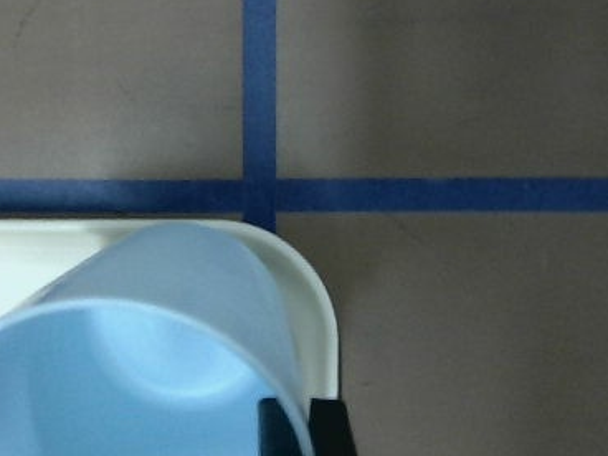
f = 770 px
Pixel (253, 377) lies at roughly 20.9 cm from the camera.
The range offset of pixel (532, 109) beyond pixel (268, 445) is 8.4 cm.
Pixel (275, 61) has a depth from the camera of 22.1 cm.
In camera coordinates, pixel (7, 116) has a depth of 22.2 cm.
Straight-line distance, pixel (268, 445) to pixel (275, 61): 11.9 cm.
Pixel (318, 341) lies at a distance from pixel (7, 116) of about 11.4 cm.
